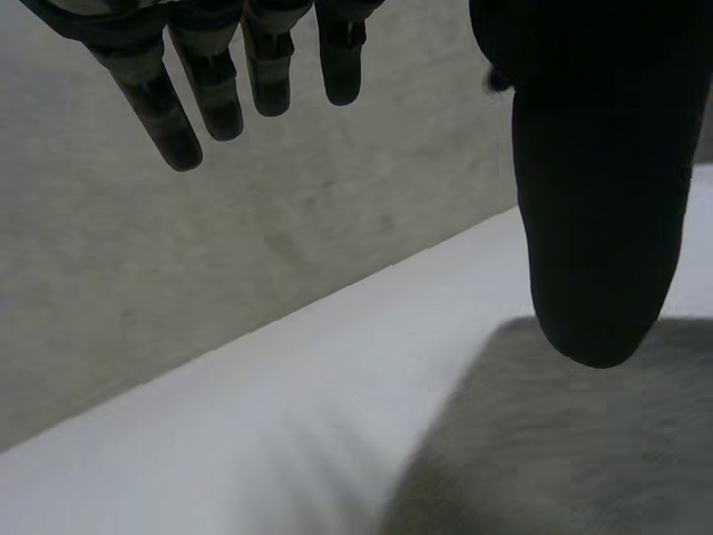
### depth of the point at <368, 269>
Depth: 0.741 m.

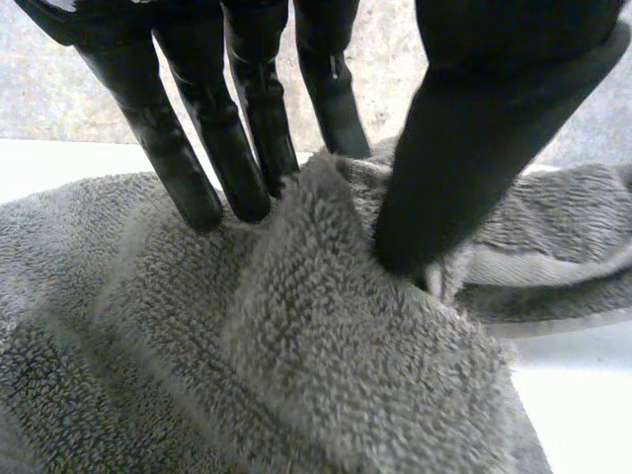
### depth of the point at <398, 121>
Depth: 0.740 m.

